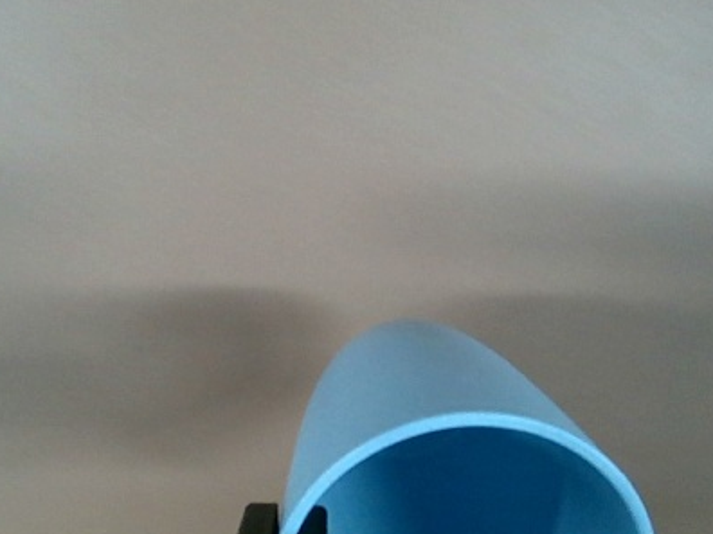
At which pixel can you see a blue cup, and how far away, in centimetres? (x=476, y=509), 22 cm
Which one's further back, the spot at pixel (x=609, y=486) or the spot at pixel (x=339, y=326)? The spot at pixel (x=339, y=326)
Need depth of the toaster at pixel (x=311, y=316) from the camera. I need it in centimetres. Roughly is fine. Not in view
